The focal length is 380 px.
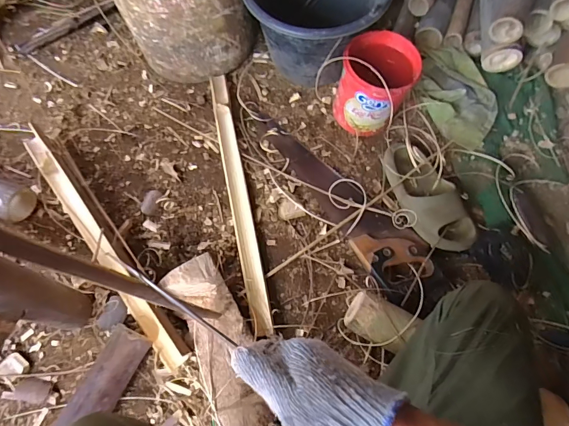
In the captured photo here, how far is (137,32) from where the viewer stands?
75.9 cm

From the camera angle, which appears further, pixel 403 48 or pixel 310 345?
pixel 403 48

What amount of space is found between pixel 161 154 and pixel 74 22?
0.446 m

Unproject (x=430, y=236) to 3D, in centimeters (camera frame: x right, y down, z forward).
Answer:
(27.4, 4.4, 70.9)

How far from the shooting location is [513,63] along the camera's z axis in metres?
0.789

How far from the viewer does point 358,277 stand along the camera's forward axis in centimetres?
70.3

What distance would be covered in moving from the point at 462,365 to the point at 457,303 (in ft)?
0.291

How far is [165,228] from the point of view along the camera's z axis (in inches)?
28.65

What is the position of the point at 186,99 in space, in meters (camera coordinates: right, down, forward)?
(-0.219, -0.253, 0.841)

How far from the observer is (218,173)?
2.558 feet

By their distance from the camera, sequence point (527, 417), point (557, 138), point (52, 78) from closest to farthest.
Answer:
point (527, 417), point (557, 138), point (52, 78)

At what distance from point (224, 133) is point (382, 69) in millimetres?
339

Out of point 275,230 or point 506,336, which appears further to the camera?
point 275,230

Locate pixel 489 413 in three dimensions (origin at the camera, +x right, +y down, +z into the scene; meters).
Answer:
(0.240, 0.236, 0.442)

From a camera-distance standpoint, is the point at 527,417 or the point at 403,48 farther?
the point at 403,48

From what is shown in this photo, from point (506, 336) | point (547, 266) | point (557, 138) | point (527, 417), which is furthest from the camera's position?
point (557, 138)

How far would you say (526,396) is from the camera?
1.490ft

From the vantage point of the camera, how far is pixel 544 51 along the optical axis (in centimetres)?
81.4

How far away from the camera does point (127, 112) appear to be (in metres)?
0.834

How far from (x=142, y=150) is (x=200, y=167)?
0.129 meters

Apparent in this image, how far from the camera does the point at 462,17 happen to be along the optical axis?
85.4 centimetres

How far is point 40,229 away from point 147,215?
20.2cm

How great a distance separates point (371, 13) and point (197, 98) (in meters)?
0.402
